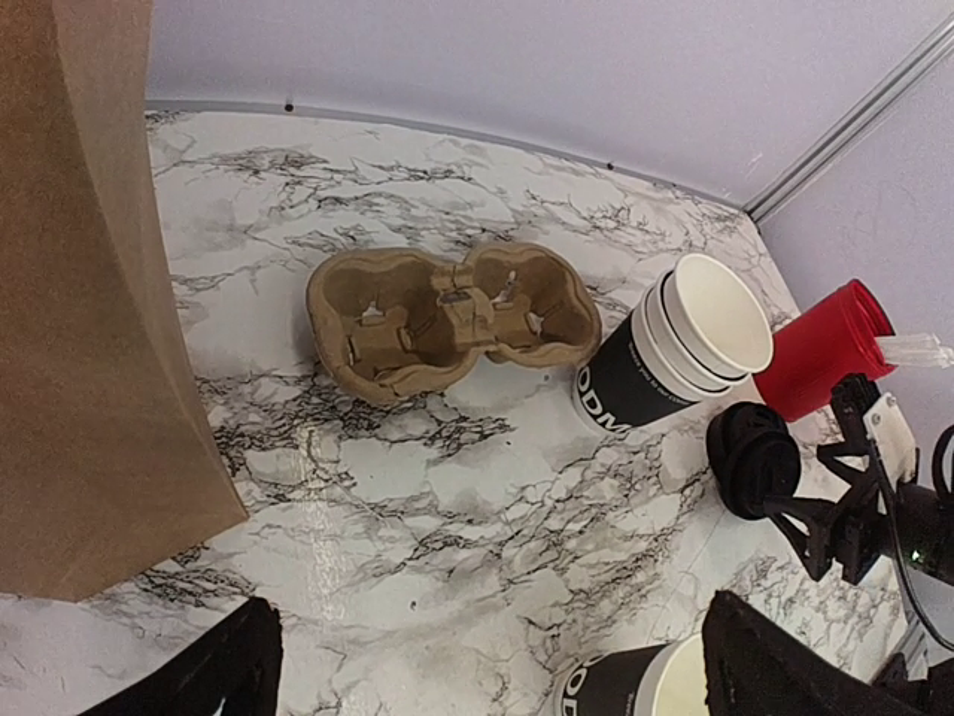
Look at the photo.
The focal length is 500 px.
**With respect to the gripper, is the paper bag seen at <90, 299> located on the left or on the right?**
left

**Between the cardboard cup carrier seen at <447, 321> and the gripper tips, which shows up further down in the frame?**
the gripper tips

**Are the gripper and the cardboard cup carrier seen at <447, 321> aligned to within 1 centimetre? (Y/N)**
N

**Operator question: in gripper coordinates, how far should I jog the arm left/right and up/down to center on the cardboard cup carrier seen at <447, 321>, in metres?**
0.027 metres to the left; 0.022 metres down

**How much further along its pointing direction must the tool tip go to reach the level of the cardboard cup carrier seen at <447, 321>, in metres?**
0.250 metres

